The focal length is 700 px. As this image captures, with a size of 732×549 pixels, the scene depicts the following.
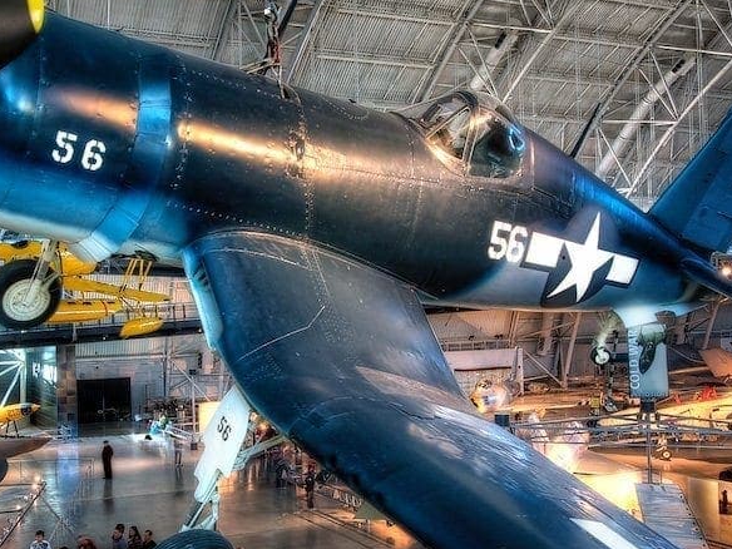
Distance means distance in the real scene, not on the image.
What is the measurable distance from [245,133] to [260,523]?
11.3 m

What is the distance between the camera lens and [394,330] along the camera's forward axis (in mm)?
5607

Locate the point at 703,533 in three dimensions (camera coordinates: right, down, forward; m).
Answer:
(5.87, 4.64, 13.56)

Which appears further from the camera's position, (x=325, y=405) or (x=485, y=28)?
(x=485, y=28)

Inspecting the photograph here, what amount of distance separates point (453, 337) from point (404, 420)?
33924 mm

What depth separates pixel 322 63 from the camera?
80.3 ft

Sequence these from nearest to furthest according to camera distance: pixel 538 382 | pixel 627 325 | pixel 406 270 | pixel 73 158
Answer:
pixel 73 158, pixel 406 270, pixel 627 325, pixel 538 382

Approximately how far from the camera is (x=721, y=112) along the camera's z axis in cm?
3574

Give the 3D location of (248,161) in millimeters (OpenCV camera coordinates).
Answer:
(-910, -858, 5320)

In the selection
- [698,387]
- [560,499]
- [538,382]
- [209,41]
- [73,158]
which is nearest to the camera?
[560,499]

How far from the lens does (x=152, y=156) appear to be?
16.1ft

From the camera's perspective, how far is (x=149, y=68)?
198 inches

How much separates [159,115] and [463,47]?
23.3 metres

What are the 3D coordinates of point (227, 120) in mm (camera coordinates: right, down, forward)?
(-1059, -1150, 5253)

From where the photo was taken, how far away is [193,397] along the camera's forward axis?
28.6m

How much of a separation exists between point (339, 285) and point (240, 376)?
54.5 inches

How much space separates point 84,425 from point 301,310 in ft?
88.9

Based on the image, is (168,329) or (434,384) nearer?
(434,384)

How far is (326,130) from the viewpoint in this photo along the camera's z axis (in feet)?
19.0

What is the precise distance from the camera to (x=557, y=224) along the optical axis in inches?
290

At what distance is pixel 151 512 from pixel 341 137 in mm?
11748

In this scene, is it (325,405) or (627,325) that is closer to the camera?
(325,405)

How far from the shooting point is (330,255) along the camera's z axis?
5.80 metres
